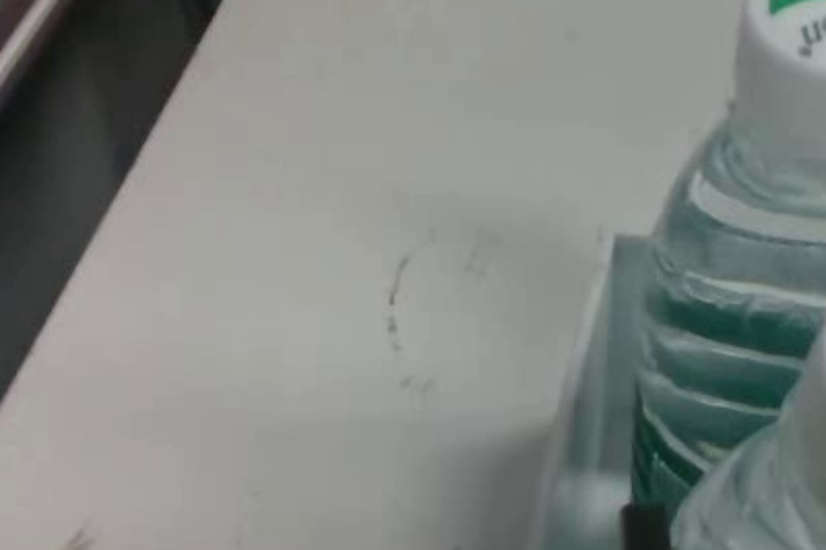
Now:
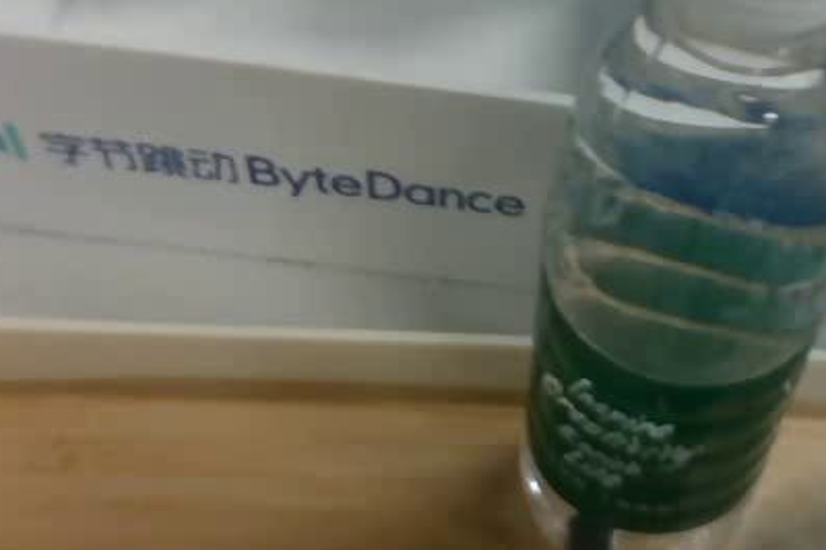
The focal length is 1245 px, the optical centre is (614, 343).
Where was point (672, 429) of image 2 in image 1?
out of view
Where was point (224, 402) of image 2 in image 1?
out of view
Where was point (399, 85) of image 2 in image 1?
out of view
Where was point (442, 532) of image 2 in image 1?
out of view
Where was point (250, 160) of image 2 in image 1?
out of view
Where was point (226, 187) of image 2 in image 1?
out of view
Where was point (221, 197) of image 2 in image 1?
out of view
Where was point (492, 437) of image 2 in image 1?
out of view
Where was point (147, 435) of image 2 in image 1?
out of view
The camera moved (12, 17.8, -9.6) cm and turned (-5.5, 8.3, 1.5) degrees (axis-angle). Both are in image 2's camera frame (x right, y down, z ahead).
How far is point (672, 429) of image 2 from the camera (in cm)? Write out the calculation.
Same point in image 1: out of view, so can't triangulate
Depth ≈ 25.4 cm
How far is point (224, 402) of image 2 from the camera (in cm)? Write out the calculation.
Same point in image 1: out of view, so can't triangulate
Depth ≈ 33.9 cm
